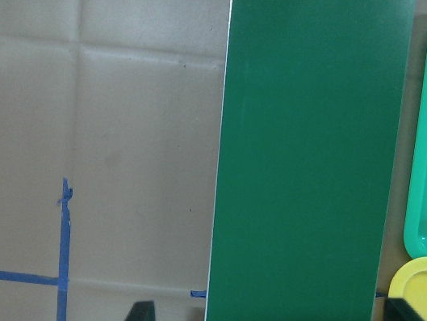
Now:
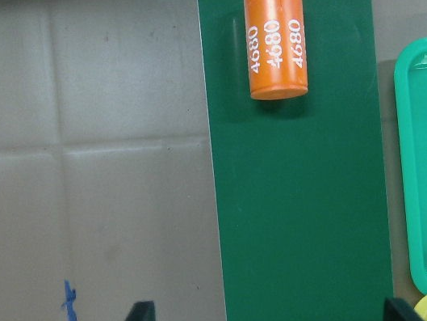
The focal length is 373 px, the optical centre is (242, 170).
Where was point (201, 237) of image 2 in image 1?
[201, 161]
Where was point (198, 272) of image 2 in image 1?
[193, 195]
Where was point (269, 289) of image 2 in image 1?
[257, 217]
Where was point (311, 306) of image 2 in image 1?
[296, 241]
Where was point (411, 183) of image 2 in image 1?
[423, 145]
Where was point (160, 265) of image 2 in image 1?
[157, 181]
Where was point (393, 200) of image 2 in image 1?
[401, 161]
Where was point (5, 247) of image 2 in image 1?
[11, 135]
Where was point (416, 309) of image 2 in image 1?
[400, 270]
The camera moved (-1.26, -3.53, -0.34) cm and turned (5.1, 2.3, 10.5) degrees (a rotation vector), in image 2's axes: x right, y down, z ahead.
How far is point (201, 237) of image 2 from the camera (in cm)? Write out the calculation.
Same point in image 1: (201, 161)
Lens distortion: small
Without the rotation = (201, 161) rotated by (-5.1, -2.3, -10.5) degrees = (188, 203)
Parallax in y = 203 - 237 = -34 px
Pixels from centre = 203 - 170 = 33 px
Depth = (focal length * move down - pixels from centre * move ahead) / parallax = (373 * (-3.53) - 33 * (-0.34)) / (-34) = (-1316.69 - (-11.22)) / (-34) = -1305.47 / (-34) = 38.4 cm
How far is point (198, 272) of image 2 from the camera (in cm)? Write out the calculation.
Same point in image 1: (193, 195)
Lens distortion: small
Without the rotation = (193, 195) rotated by (-5.1, -2.3, -10.5) degrees = (186, 239)
Parallax in y = 239 - 272 = -33 px
Pixels from centre = 239 - 170 = 69 px
Depth = (focal length * move down - pixels from centre * move ahead) / parallax = (373 * (-3.53) - 69 * (-0.34)) / (-33) = (-1316.69 - (-23.46)) / (-33) = -1293.23 / (-33) = 39.2 cm
